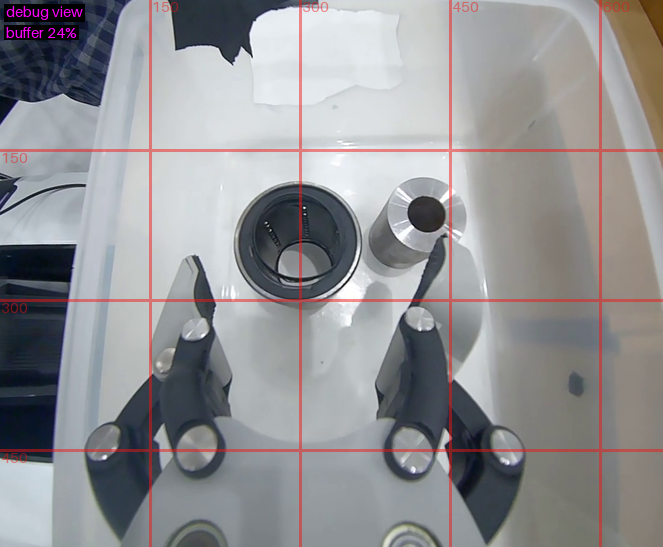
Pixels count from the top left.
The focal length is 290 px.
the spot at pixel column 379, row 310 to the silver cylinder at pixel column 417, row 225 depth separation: 4.2 cm
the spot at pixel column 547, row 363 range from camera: 13.9 cm
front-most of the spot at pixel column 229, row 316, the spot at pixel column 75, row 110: The spot at pixel column 229, row 316
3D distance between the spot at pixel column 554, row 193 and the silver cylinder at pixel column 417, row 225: 6.4 cm
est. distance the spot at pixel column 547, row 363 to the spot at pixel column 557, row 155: 9.7 cm
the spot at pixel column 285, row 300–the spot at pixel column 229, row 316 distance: 8.1 cm
